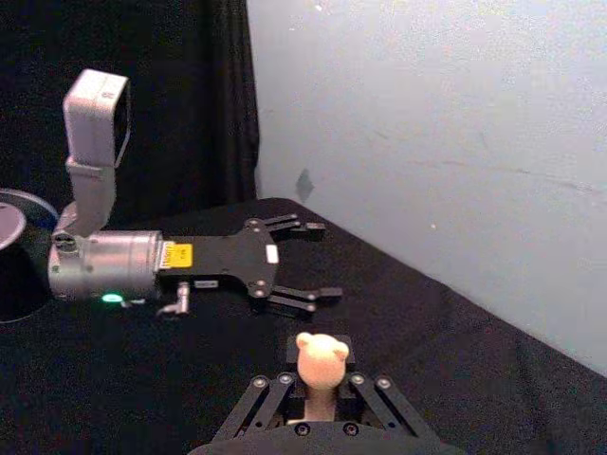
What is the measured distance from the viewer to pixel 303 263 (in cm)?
58.1

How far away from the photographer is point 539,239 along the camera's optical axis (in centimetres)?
40.3

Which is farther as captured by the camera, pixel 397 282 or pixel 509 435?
pixel 397 282

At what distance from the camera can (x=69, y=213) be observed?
26.4cm

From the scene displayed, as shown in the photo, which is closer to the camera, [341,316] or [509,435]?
[509,435]

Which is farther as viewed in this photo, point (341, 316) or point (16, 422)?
point (341, 316)

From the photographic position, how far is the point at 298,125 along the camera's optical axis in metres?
0.765

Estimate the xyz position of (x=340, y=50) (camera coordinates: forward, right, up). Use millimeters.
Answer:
(610, 64, 291)

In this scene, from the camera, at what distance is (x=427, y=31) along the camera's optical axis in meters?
0.466

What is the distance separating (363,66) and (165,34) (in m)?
0.468

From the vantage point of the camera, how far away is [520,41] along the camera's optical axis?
1.237ft

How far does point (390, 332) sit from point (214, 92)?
697mm

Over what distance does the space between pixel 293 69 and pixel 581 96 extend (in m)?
0.516

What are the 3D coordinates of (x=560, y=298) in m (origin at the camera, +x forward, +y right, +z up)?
(0.397, 0.278, -0.076)

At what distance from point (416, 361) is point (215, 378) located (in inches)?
8.09

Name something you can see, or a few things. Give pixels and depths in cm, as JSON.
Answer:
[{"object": "spoon", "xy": [321, 357], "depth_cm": 13.4}]

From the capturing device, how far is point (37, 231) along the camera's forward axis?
0.917ft

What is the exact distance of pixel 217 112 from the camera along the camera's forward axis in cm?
88.8
